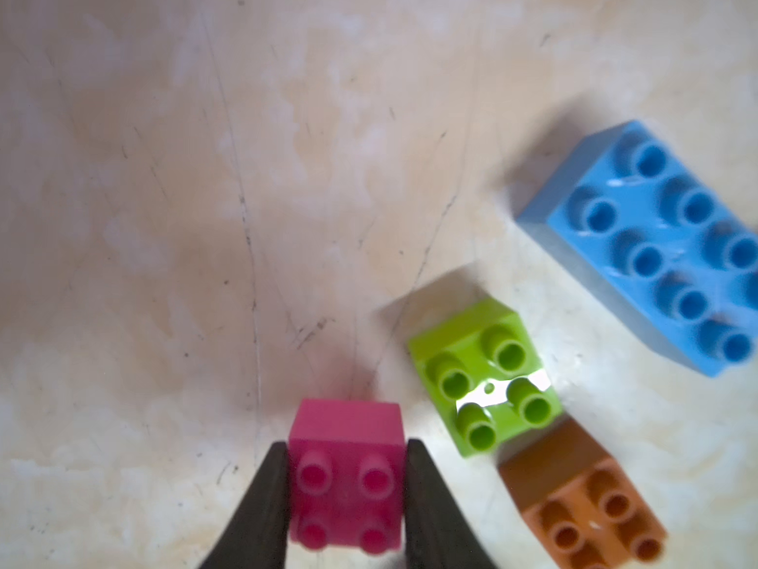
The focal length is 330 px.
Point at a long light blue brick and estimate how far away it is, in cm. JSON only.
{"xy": [667, 247], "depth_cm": 8.6}
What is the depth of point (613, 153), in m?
0.084
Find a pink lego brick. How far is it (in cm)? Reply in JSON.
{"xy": [346, 490], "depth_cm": 8.7}
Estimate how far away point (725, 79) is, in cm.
9.7
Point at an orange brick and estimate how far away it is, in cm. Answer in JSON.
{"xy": [580, 501], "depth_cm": 9.7}
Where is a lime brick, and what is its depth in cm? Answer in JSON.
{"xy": [485, 375], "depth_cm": 9.2}
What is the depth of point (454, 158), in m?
0.103
